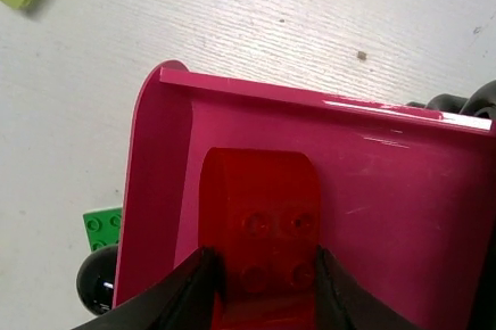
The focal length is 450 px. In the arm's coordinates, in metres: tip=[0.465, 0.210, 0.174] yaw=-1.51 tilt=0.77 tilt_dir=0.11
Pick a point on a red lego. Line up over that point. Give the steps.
Red lego: at (262, 224)
Where the gripper would land: (265, 257)
Offset right in the picture ≈ 0.000 m
Offset up in the picture ≈ 0.012 m
Picture right, in the arm's axes = (cos(yaw), sin(yaw)) = (cos(-1.51), sin(-1.51)) = (0.061, -0.998)
Picture up, in the arm's axes = (-sin(yaw), cos(yaw)) = (0.998, 0.061)
Move = offset right × picture right + offset up × picture up = 0.000 × (0.061, -0.998) + 0.012 × (0.998, 0.061) = (0.012, 0.001) m
Goal = tip + move = (0.465, 0.210) + (0.012, 0.001) = (0.477, 0.211) m
Distance to move = √(0.012² + 0.001²) = 0.012 m
Already lined up (within 0.02 m)? 0.012 < 0.02, so yes
